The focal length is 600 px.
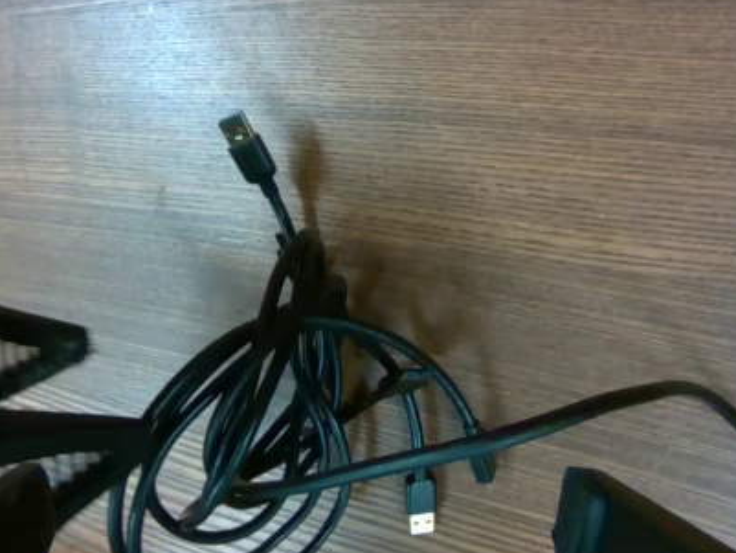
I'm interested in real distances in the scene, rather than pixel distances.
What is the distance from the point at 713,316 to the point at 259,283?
0.200 metres

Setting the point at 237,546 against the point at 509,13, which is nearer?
the point at 509,13

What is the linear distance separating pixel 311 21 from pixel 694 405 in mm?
233

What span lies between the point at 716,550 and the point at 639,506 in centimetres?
1.1

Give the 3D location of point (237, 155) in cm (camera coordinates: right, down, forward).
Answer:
(-5.8, -5.4, 25.9)

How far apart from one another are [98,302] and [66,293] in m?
0.024

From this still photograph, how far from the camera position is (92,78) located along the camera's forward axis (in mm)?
311

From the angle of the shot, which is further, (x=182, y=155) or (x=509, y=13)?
(x=182, y=155)

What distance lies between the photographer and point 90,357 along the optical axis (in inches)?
13.64

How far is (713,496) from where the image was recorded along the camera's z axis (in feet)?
0.846

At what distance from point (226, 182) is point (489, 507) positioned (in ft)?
0.669

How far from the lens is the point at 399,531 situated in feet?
0.999

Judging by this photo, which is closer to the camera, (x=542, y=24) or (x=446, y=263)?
(x=542, y=24)

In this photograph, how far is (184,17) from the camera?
289mm

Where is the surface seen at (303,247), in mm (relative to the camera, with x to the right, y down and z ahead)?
(-28, -13, 252)

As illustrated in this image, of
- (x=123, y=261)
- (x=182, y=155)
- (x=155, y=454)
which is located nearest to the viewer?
(x=155, y=454)

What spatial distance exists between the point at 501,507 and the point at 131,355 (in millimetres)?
217

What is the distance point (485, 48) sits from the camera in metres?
0.252

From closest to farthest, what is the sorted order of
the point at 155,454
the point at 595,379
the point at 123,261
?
the point at 155,454, the point at 595,379, the point at 123,261

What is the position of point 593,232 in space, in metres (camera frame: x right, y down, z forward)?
(0.092, -0.018, 0.253)

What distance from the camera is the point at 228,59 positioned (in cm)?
28.6

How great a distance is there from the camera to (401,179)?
0.892 feet

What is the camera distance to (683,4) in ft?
0.755
